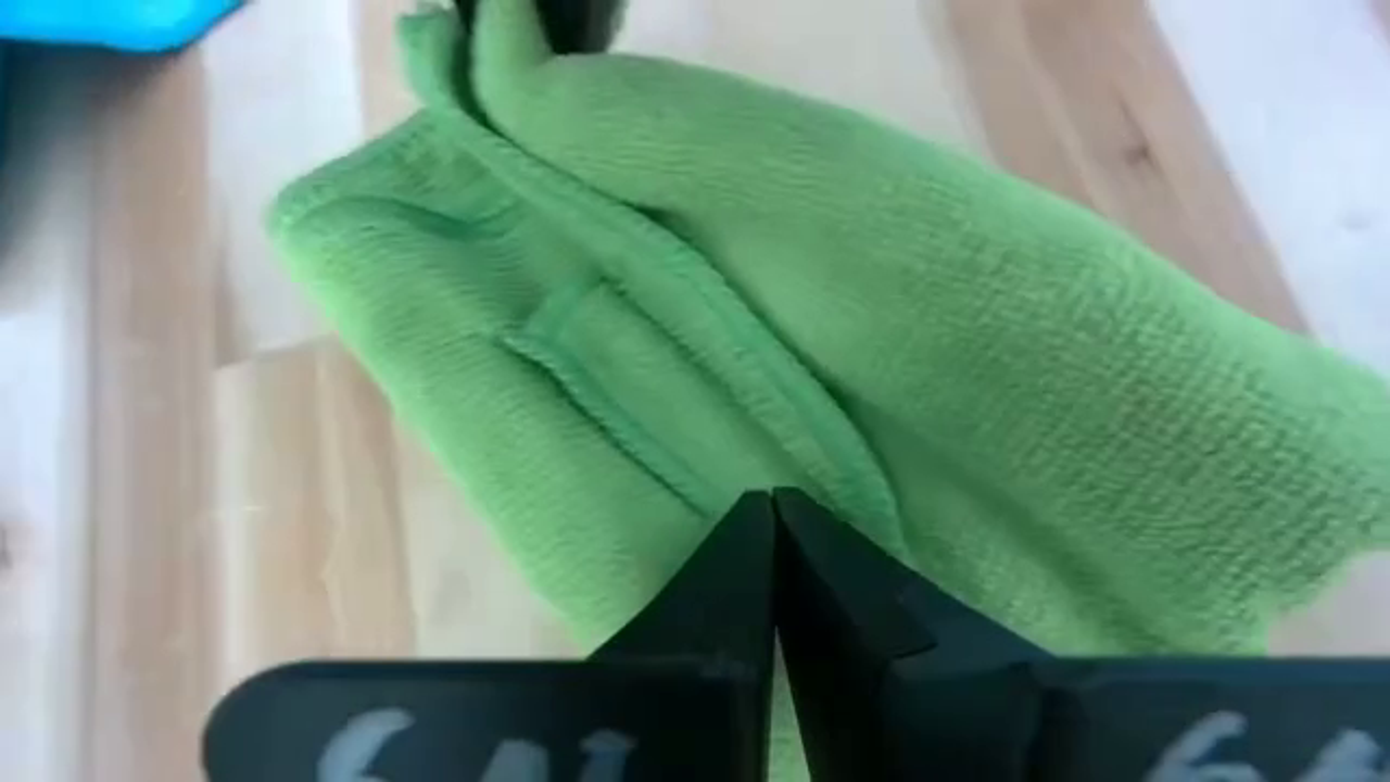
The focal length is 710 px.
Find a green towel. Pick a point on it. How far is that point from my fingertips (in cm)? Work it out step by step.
Where the fingertips would meet: pixel (766, 522), depth ≈ 11.0 cm
Green towel: pixel (687, 294), depth ≈ 12.5 cm
Ahead = object depth - fingertip depth = 12.5 - 11.0 = 1.5 cm
Right of the fingertips ≈ -1.3 cm
Down from the fingertips ≈ -3.8 cm
Distance = √(ahead² + right² + down²) = √(1.5² + (-1.3)² + (-3.8)²) = 4.3 cm
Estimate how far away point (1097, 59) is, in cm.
14.3
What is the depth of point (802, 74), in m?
0.154
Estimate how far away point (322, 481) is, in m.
0.151
